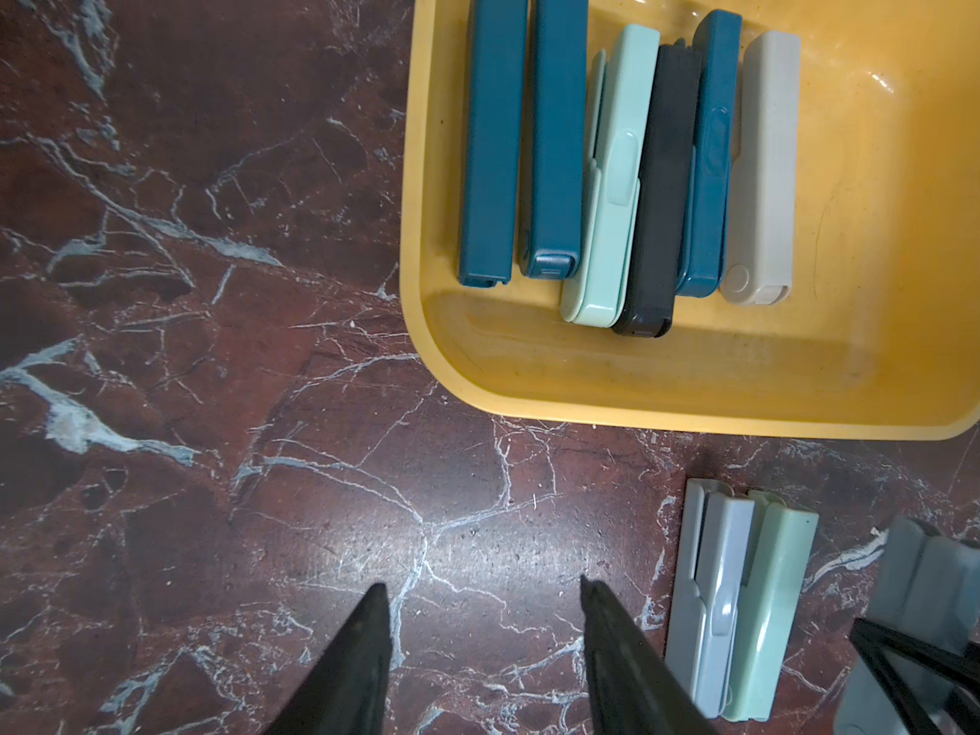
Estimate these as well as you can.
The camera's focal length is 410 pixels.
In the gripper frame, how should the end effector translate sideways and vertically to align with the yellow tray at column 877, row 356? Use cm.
The gripper should go 28.1 cm to the right and 4.0 cm down.
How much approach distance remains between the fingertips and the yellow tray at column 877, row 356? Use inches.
That'd be 8.0 in.
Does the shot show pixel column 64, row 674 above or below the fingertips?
In the shot, pixel column 64, row 674 is below the fingertips.
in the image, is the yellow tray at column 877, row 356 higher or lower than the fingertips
The yellow tray at column 877, row 356 is higher in the image.
